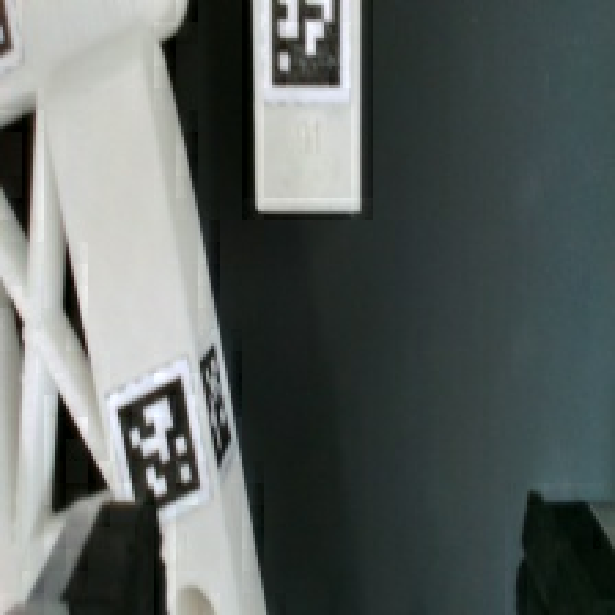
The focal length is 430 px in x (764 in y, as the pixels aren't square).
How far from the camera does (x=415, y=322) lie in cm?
15.9

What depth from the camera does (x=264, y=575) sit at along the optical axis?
165mm

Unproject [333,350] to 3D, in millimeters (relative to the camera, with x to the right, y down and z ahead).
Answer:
(8, 10, 160)

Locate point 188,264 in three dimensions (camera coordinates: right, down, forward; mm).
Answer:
(-39, -7, 137)

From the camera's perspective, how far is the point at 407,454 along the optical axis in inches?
6.38

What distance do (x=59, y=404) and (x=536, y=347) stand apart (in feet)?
0.577

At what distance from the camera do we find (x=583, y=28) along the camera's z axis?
0.153 metres

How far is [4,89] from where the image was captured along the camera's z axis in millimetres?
135

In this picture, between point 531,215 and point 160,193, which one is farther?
point 531,215

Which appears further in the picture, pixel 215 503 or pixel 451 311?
pixel 451 311

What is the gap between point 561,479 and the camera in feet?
0.532

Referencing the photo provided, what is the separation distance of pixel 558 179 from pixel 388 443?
0.081 meters

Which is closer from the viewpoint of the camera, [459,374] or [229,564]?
[229,564]

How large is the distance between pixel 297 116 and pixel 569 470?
12.5 cm

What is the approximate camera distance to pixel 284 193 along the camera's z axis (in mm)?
127

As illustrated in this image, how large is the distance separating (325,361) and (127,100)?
81 millimetres

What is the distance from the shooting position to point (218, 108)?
156 millimetres

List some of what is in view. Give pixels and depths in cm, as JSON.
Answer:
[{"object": "tagged frame bar", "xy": [124, 330], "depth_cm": 13.0}, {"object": "tagged block", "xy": [308, 111], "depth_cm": 12.6}]
